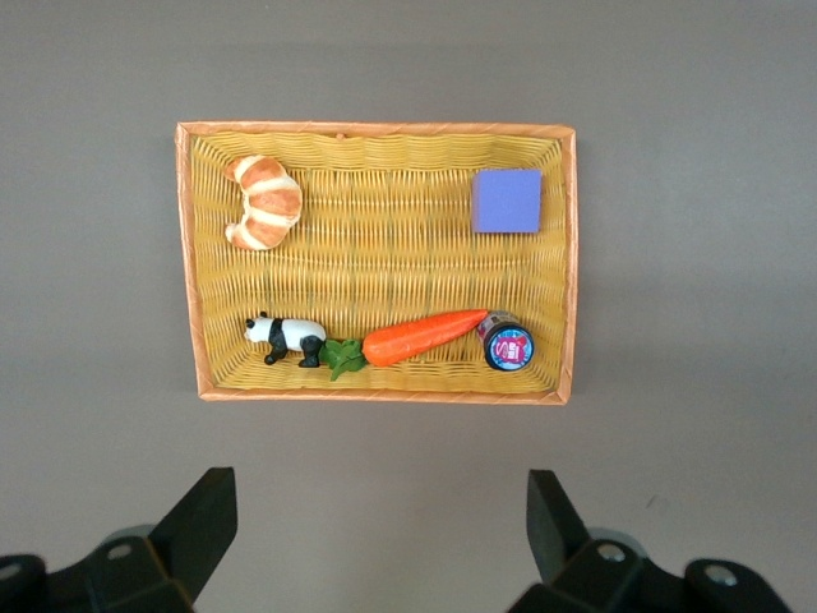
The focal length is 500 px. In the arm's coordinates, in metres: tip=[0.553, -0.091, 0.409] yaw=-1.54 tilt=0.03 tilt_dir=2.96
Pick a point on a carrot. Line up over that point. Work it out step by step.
Carrot: pixel (387, 345)
Spot straight below the gripper: (405, 328)
Offset right in the picture ≈ -0.021 m
Offset up in the picture ≈ -0.017 m
Picture right, in the arm's axes = (cos(yaw), sin(yaw)) = (cos(-1.54), sin(-1.54)) = (0.031, -1.000)
Picture up, in the arm's axes = (-sin(yaw), cos(yaw)) = (1.000, 0.031)
Move = offset right × picture right + offset up × picture up = -0.021 × (0.031, -1.000) + (-0.017) × (1.000, 0.031) = (-0.018, 0.020) m
Target = tip + move = (0.553, -0.091) + (-0.018, 0.020) = (0.535, -0.071) m
Distance to move = √((-0.018)² + 0.020²) = 0.027 m
Lined up before moving (within 0.02 m)? 0.027 ≥ 0.02, so no
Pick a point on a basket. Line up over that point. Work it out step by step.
Basket: pixel (381, 249)
Spot straight below the gripper: (405, 328)
Offset right in the picture ≈ -0.027 m
Offset up in the picture ≈ 0.088 m
Picture right, in the arm's axes = (cos(yaw), sin(yaw)) = (cos(-1.54), sin(-1.54)) = (0.031, -1.000)
Picture up, in the arm's axes = (-sin(yaw), cos(yaw)) = (1.000, 0.031)
Move = offset right × picture right + offset up × picture up = -0.027 × (0.031, -1.000) + 0.088 × (1.000, 0.031) = (0.087, 0.030) m
Target = tip + move = (0.553, -0.091) + (0.087, 0.030) = (0.640, -0.061) m
Distance to move = √(0.087² + 0.030²) = 0.092 m
Lined up before moving (within 0.02 m)? 0.092 ≥ 0.02, so no
